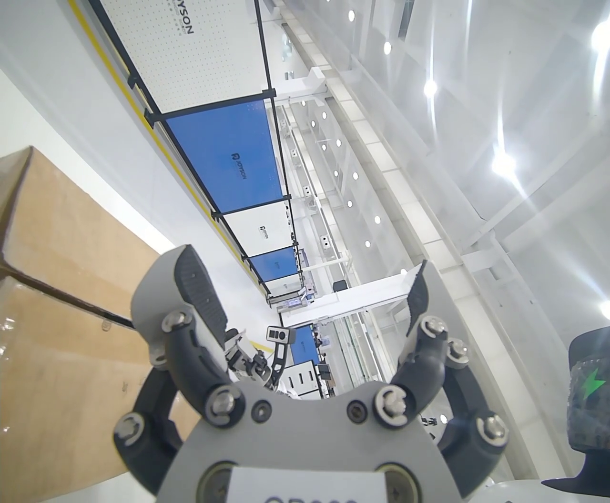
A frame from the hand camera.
- depth of the surface at <328, 196>: 7.4 m.
- depth to the surface at <249, 123>: 2.3 m.
- viewer distance to the surface at <167, 200>: 2.0 m.
